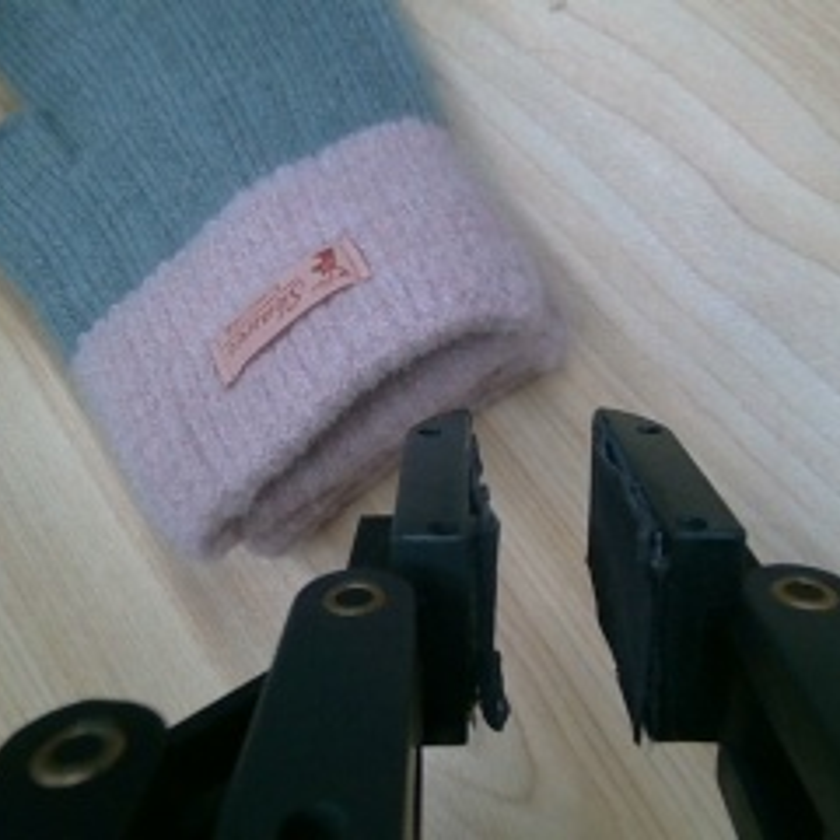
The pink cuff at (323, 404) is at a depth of 12.3 centimeters.
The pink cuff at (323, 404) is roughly 7.9 centimeters across.
